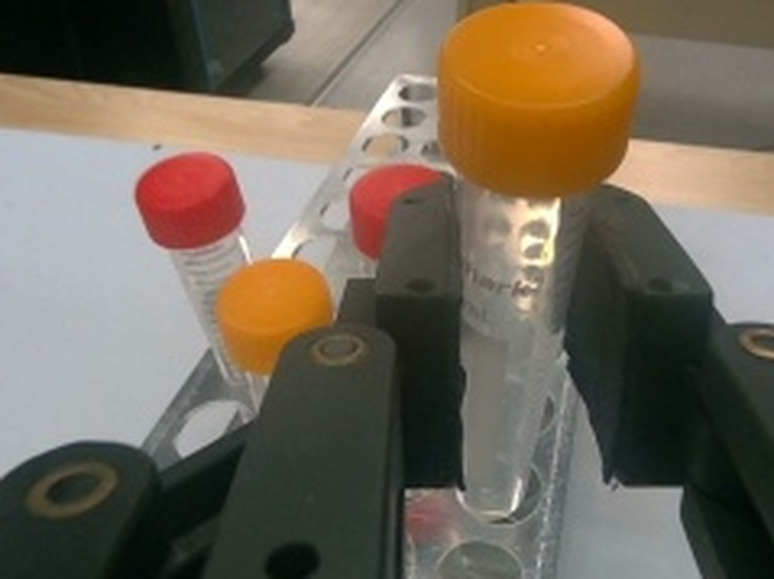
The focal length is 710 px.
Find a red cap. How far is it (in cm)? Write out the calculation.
Pixel: (189, 195)
Edges: (142, 216), (237, 185)
Span in the image = √((237 − 142)² + (216 − 185)²) = 100 px
True span ≈ 2.0 cm
Depth = focal length × true span / span in the image = 710 × 2.0 / 100 = 14.2 cm
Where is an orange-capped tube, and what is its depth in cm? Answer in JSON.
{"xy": [535, 56], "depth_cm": 6.5}
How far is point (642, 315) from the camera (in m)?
0.076
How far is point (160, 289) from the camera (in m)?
0.319
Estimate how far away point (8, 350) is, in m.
0.288
